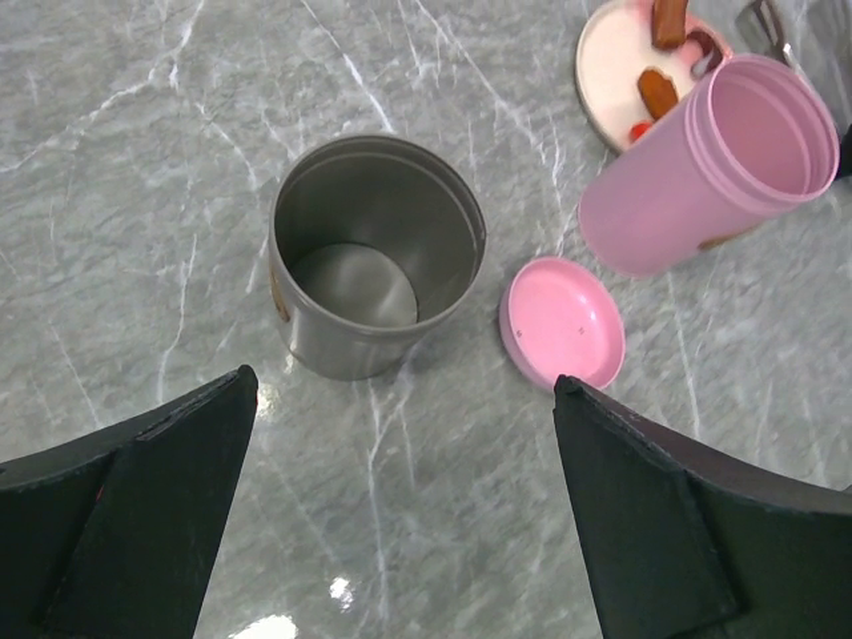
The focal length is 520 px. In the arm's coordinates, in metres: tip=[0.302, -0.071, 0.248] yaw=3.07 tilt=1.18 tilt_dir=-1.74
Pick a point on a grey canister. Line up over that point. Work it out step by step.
Grey canister: pixel (377, 226)
Spot straight below the gripper: (338, 438)
Error right in the picture ≈ 0.014 m
Error up in the picture ≈ 0.138 m
Picture right, in the arm's axes = (cos(yaw), sin(yaw)) = (cos(3.07), sin(3.07)) = (-0.997, 0.072)
Picture up, in the arm's axes = (-sin(yaw), cos(yaw)) = (-0.072, -0.997)
Move = error right · picture right + error up · picture up = 0.014 · (-0.997, 0.072) + 0.138 · (-0.072, -0.997) = (-0.024, -0.137) m
Target = tip + move = (0.302, -0.071) + (-0.024, -0.137) = (0.278, -0.208) m
Distance to move = √((-0.024)² + (-0.137)²) = 0.139 m
Already lined up (within 0.02 m)? 0.139 ≥ 0.02, so no
